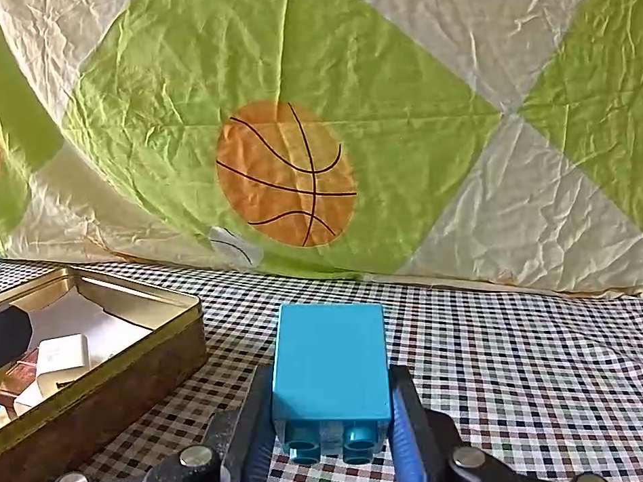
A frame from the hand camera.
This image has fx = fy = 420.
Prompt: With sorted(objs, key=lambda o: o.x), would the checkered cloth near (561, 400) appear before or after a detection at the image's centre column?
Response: After

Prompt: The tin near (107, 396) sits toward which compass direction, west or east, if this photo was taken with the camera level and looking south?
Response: East

